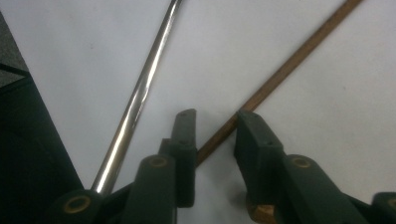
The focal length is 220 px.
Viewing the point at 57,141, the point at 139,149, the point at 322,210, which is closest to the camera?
the point at 322,210

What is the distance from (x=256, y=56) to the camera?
11.7 centimetres

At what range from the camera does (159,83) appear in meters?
0.114

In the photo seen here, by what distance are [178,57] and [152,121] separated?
0.121ft

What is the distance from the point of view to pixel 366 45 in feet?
0.392

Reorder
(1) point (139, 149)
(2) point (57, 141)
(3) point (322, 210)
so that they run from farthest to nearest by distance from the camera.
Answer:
(2) point (57, 141), (1) point (139, 149), (3) point (322, 210)

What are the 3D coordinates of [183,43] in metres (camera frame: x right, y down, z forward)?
(-0.008, -0.037, 0.117)

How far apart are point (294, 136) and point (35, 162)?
20.8 centimetres

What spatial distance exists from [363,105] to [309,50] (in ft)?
0.135

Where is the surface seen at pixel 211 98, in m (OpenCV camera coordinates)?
(0.007, -0.007, 0.113)

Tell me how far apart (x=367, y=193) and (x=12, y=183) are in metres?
0.246

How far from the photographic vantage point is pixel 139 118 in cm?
11.1

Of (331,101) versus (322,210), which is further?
(331,101)

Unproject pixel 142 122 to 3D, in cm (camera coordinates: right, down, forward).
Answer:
(-2.8, 0.6, 11.1)

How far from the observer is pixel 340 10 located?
122 mm

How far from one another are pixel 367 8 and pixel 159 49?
0.119 meters

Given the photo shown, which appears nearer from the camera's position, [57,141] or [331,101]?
[331,101]

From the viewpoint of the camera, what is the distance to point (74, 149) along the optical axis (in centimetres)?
10.9

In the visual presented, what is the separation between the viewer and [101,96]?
112 millimetres

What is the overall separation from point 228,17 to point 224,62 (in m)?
0.026

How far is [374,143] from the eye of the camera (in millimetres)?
113

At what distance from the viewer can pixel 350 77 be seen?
11.7 cm

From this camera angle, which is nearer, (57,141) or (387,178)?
(387,178)
